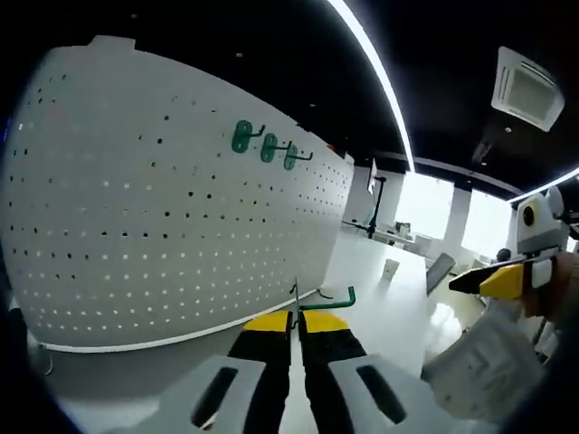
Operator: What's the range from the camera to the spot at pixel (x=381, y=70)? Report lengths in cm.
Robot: 140.2 cm
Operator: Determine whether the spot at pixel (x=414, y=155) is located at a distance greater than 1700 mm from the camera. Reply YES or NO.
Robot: YES
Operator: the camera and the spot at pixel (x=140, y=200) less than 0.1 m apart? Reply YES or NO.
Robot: NO
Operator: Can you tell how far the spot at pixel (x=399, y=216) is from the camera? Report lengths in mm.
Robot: 4933 mm
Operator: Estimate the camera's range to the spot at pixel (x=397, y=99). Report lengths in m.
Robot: 1.889 m
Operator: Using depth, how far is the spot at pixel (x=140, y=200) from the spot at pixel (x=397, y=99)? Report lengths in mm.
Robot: 2816 mm
